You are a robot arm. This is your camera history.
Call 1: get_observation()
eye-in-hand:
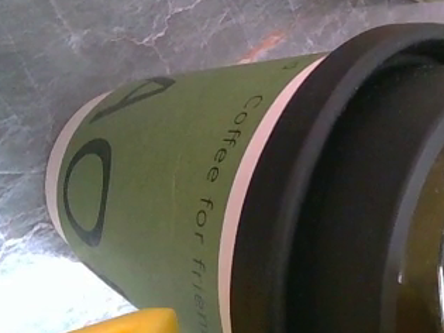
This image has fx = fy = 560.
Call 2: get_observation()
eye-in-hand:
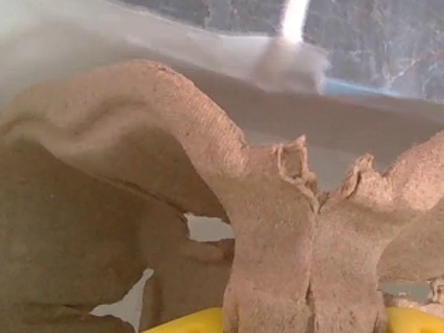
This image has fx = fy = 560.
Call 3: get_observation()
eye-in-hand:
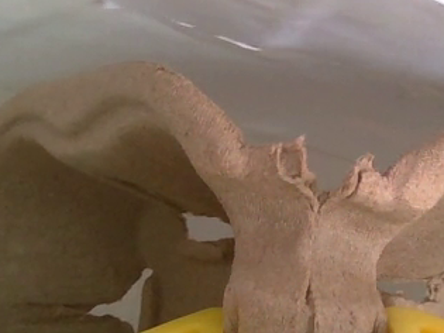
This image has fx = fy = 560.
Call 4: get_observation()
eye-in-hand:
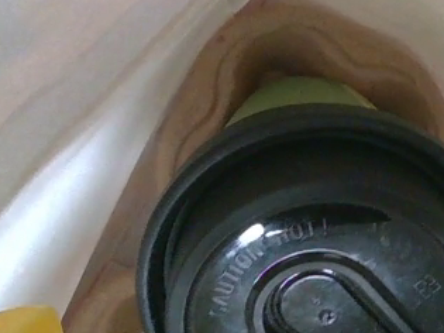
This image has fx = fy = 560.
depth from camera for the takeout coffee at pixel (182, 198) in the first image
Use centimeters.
10.5 cm

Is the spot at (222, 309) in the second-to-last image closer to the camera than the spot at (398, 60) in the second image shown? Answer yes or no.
Yes

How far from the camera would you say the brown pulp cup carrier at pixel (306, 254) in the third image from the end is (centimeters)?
8.1 cm

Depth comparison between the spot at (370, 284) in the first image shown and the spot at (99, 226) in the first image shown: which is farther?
The spot at (99, 226) in the first image shown

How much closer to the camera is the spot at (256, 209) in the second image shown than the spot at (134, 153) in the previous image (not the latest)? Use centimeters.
2.4 cm

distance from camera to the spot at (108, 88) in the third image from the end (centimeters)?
9.7 cm

